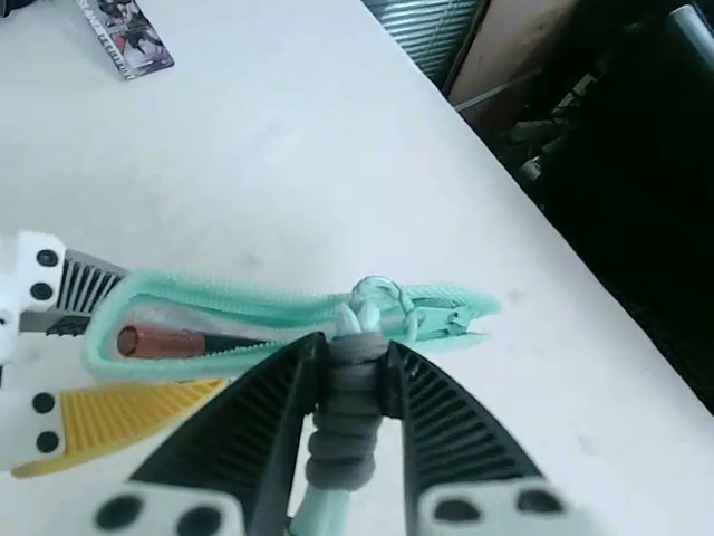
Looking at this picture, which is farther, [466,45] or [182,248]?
[466,45]

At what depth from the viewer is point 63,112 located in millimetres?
383

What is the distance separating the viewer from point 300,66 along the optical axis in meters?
0.501

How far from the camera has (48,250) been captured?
179mm

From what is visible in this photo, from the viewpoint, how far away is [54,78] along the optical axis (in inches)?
15.50

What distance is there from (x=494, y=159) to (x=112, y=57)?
0.371 meters

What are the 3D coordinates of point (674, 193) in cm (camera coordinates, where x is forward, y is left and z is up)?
(48.3, -29.2, 7.1)

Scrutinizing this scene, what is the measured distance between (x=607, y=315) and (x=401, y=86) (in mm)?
314

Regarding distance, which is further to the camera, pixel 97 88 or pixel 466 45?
pixel 466 45

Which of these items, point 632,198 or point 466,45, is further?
point 466,45

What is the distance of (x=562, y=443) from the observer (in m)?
0.399

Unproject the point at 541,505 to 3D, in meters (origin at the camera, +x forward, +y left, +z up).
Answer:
(0.077, -0.026, -0.036)

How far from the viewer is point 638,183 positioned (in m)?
0.520

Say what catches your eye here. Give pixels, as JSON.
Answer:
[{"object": "mint pouch", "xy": [278, 302]}, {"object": "grey zipper cord", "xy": [346, 437]}]

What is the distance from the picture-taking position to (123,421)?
0.163 metres

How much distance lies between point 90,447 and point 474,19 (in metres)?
1.173

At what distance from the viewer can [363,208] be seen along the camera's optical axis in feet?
1.452

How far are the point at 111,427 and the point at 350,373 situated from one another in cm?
8.4
